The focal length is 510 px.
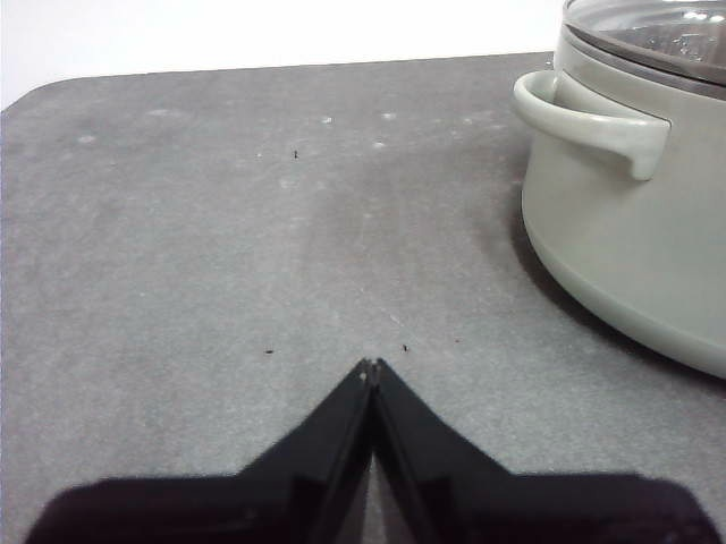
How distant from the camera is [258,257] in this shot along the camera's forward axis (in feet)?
1.134

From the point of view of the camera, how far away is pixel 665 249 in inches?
8.42

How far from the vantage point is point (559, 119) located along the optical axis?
0.204 m

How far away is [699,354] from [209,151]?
0.419m

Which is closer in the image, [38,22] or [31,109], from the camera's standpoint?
[31,109]

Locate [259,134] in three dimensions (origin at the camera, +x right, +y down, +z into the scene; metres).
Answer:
(-0.112, -0.138, 0.513)

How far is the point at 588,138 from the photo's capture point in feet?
0.655

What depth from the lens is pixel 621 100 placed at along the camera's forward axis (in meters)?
0.212

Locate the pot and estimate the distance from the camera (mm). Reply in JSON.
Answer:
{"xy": [635, 215], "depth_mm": 219}

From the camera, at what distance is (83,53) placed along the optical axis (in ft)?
2.214

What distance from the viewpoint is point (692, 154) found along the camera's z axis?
192 mm

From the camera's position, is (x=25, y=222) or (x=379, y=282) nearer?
(x=379, y=282)

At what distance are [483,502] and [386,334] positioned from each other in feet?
0.760

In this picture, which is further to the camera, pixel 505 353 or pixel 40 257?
pixel 40 257

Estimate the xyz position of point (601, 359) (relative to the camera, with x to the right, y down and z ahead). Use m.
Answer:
(0.118, 0.045, 0.266)

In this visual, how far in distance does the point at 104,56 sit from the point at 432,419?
2.473ft

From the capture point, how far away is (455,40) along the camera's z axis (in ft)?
2.307

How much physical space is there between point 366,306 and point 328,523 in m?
0.230
